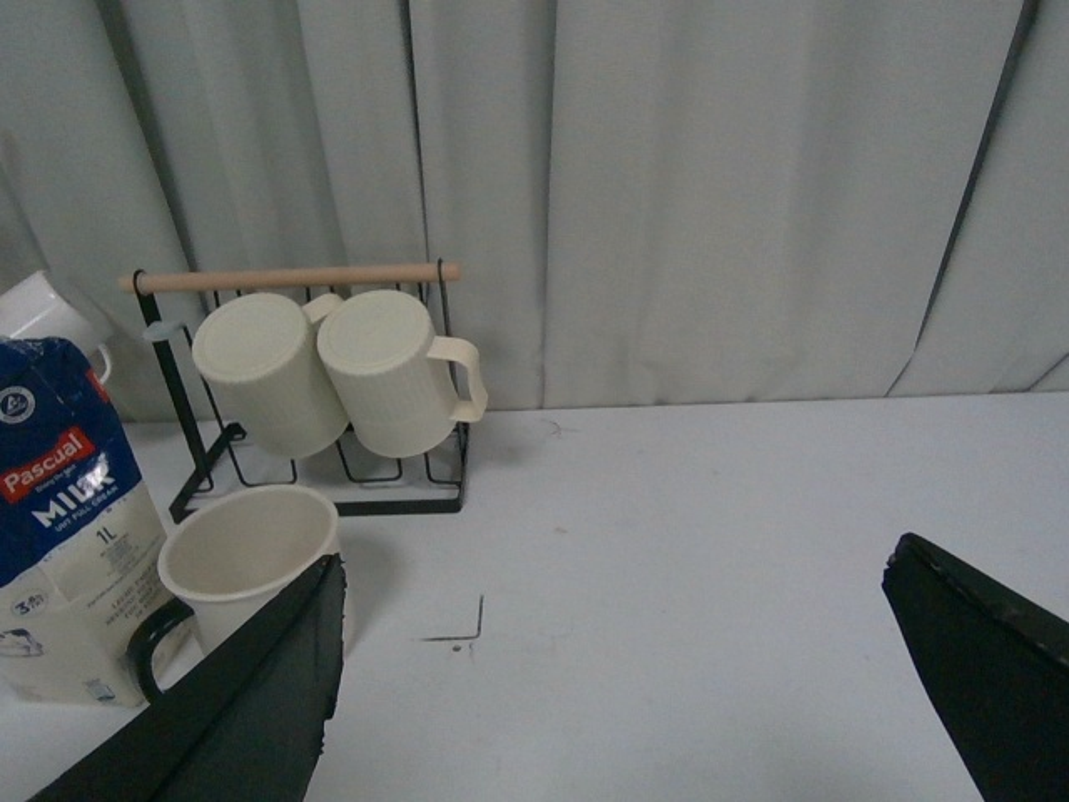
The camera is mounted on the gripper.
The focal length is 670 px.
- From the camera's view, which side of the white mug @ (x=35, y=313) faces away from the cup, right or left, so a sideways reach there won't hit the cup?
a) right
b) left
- b
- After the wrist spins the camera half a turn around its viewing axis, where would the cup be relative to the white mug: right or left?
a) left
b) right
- a
